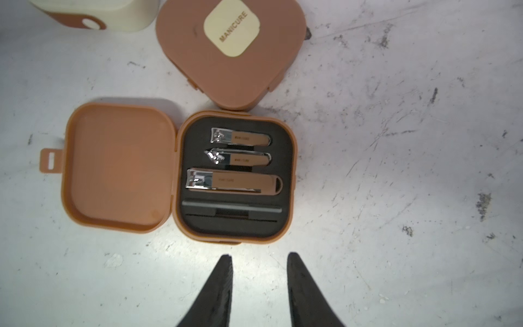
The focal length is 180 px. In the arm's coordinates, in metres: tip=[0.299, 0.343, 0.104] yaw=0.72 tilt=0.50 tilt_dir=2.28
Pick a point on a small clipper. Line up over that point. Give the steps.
Small clipper: pixel (227, 136)
Where the gripper would land: (258, 222)
Gap right in the image: about -0.029 m
Gap up in the image: about 0.073 m
Image right, in the arm's axes = (cos(yaw), sin(yaw)) = (cos(0.72), sin(0.72)) = (0.752, 0.659)
Image up, in the arm's axes = (-sin(yaw), cos(yaw)) = (-0.659, 0.752)
Move = gap right * image right + gap up * image up = -0.029 * (0.752, 0.659) + 0.073 * (-0.659, 0.752) = (-0.070, 0.036) m
Target = tip + move = (0.299, 0.343) + (-0.070, 0.036) = (0.229, 0.379) m
Distance to move = sqrt((-0.070)^2 + 0.036^2) = 0.079 m
Already lined up (within 0.02 m)? 0.079 >= 0.02, so no
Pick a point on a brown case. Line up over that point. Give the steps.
Brown case: pixel (118, 162)
Where the gripper would land: (258, 222)
Gap right in the image: about -0.131 m
Gap up in the image: about 0.051 m
Image right, in the arm's axes = (cos(yaw), sin(yaw)) = (cos(0.72), sin(0.72)) = (0.752, 0.659)
Image up, in the arm's axes = (-sin(yaw), cos(yaw)) = (-0.659, 0.752)
Move = gap right * image right + gap up * image up = -0.131 * (0.752, 0.659) + 0.051 * (-0.659, 0.752) = (-0.132, -0.048) m
Target = tip + move = (0.299, 0.343) + (-0.132, -0.048) = (0.167, 0.295) m
Distance to move = sqrt((-0.132)^2 + (-0.048)^2) = 0.140 m
Already lined up (within 0.02 m)? 0.140 >= 0.02, so no
